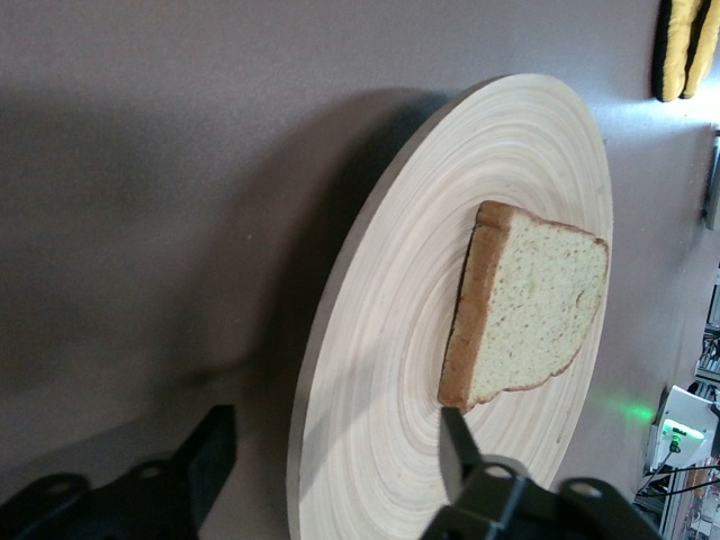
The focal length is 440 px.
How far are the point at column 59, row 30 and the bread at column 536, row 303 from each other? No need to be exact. about 25 cm
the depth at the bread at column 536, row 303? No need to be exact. about 27 cm
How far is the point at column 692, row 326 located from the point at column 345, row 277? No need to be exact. about 152 cm
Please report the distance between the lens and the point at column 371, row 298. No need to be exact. about 17 cm
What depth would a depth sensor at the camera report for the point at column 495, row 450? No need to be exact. about 30 cm
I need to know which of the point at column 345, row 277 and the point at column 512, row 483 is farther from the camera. the point at column 345, row 277
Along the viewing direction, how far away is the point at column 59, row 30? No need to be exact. about 11 cm
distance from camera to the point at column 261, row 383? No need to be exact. about 18 cm
